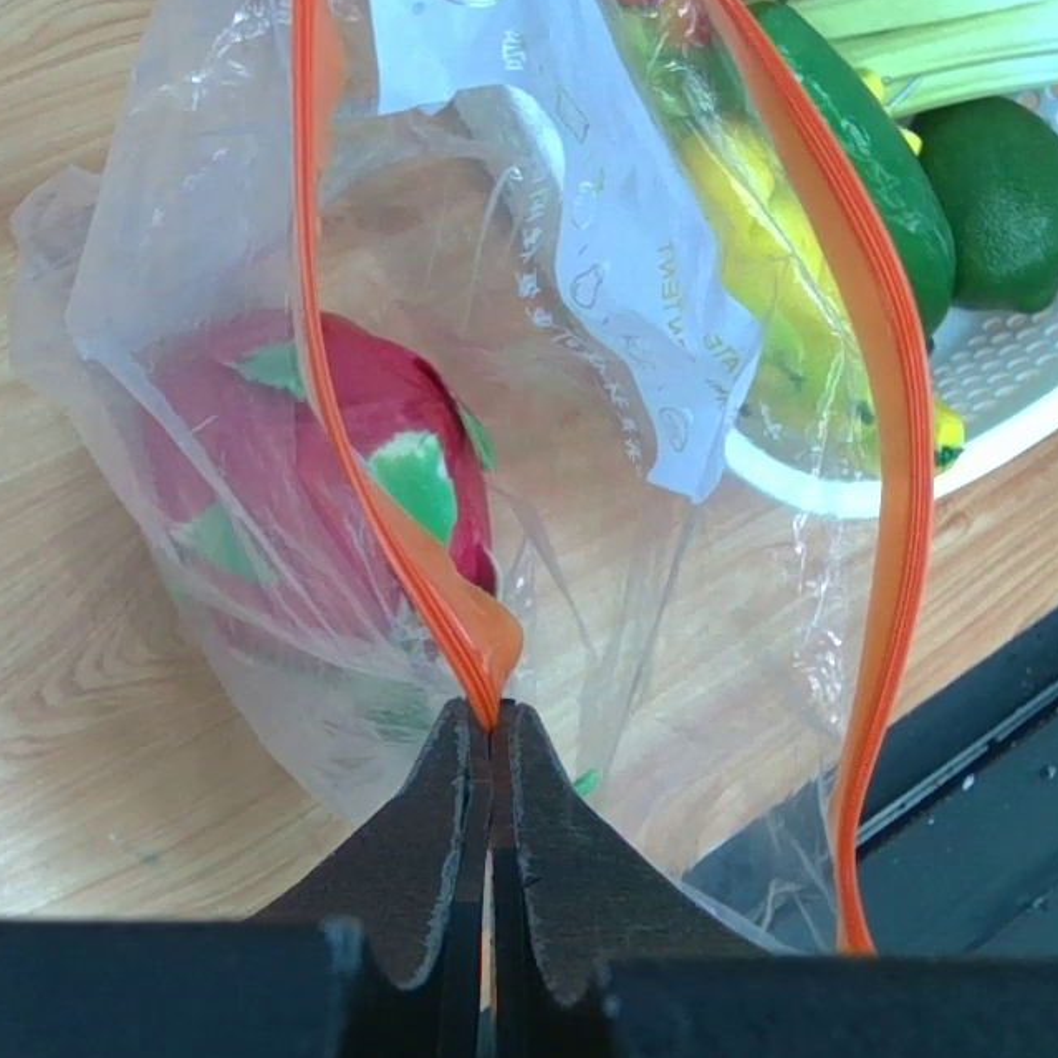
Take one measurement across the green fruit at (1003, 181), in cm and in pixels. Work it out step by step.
True span ~ 7.9 cm
Edges: (984, 99), (1035, 312)
Apparent span = sqrt((1035 - 984)**2 + (312 - 99)**2) = 219 px
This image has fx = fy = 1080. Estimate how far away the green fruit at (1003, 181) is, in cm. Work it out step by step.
Depth = focal length * true span / apparent span = 1080 * 7.9 / 219 = 39.0 cm
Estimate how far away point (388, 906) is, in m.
0.082
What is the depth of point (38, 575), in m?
0.335
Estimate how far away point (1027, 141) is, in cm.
38.7
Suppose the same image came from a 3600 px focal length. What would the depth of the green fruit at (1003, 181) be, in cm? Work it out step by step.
Depth = focal length * true span / apparent span = 3600 * 7.9 / 219 = 129.9 cm
